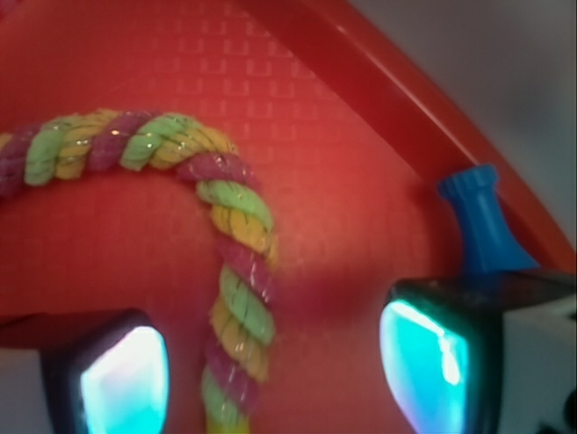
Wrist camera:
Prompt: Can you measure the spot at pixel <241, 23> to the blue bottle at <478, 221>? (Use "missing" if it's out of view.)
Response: Approximately 4.1 inches.

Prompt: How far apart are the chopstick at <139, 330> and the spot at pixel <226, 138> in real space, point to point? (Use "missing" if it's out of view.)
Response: missing

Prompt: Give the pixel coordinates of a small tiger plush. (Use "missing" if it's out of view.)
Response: missing

